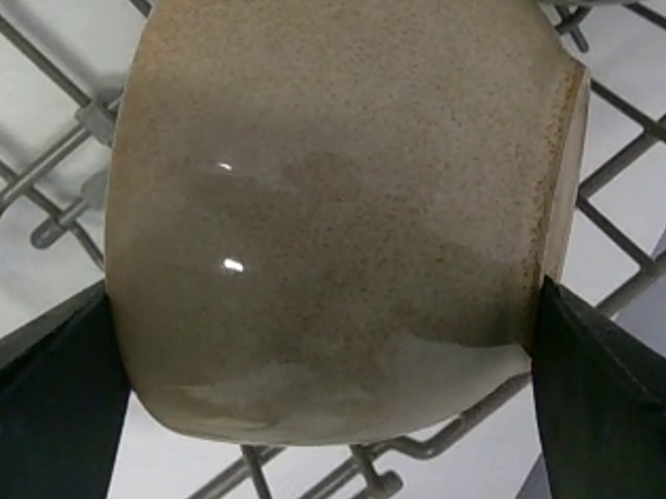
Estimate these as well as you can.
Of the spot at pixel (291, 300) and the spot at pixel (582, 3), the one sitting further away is the spot at pixel (582, 3).
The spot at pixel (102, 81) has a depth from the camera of 0.223m.
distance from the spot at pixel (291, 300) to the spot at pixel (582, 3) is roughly 0.132m
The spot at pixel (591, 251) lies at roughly 0.336m from the camera.
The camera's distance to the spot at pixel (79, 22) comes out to 0.212m.
